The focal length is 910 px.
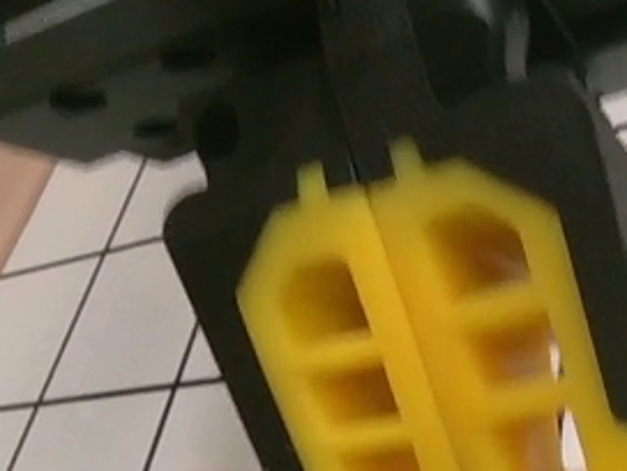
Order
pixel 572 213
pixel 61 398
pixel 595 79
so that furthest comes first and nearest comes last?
pixel 61 398
pixel 595 79
pixel 572 213

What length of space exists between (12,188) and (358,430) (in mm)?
606

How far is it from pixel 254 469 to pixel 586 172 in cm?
31.0

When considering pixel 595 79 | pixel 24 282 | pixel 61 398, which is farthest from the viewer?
pixel 24 282

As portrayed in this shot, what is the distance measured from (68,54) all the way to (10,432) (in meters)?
0.427

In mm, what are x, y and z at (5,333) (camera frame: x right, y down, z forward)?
(-179, 59, 569)

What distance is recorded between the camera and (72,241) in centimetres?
58.9

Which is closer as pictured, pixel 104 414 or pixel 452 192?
pixel 452 192

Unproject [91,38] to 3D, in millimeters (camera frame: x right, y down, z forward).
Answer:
(-25, -23, 114)

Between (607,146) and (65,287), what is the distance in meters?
0.500

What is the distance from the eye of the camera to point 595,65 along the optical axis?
0.132 meters

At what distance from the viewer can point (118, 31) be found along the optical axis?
11.3 centimetres

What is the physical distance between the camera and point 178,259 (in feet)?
0.370

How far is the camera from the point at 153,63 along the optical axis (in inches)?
4.45

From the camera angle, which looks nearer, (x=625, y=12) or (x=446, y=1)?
(x=446, y=1)

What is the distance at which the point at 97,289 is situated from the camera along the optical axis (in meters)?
0.538

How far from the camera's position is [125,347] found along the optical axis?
1.601ft

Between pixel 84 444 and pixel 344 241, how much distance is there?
38.6cm

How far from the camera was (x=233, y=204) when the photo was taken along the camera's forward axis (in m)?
0.109

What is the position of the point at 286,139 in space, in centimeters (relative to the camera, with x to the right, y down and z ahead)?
(-0.3, -1.1, 10.8)

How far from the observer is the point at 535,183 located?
9.3 cm

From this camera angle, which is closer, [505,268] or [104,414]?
[505,268]

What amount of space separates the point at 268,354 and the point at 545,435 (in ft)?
0.117
